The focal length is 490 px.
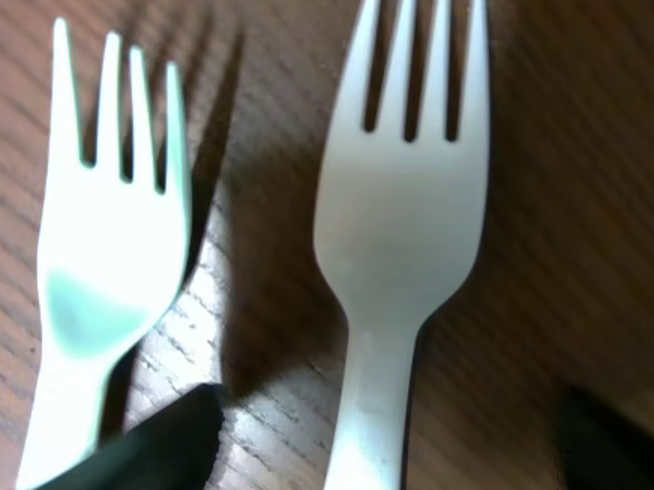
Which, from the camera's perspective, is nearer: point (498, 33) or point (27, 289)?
point (498, 33)

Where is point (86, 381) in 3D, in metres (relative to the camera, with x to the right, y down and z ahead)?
(-0.044, 0.025, 0.096)

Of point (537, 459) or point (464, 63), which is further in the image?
point (537, 459)

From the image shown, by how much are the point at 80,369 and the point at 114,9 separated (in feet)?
0.207

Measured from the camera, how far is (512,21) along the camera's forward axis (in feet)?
0.237

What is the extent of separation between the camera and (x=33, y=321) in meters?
0.104

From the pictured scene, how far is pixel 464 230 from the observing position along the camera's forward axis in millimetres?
76

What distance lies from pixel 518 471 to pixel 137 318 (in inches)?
3.29

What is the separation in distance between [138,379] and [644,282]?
0.331 ft

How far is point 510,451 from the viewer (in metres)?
0.100

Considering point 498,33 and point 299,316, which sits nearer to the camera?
point 498,33

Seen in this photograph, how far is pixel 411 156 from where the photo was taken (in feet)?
0.244

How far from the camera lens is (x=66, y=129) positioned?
0.086 meters

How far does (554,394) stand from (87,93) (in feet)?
0.335

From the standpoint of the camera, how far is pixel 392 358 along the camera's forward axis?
9.0 cm

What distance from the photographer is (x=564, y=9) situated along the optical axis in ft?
0.231

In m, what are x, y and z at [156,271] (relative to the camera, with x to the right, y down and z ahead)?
(-0.030, 0.005, 0.091)

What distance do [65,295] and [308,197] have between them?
47 mm

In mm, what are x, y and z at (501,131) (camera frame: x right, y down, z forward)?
(29, -19, 78)

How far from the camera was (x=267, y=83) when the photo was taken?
8.1 centimetres
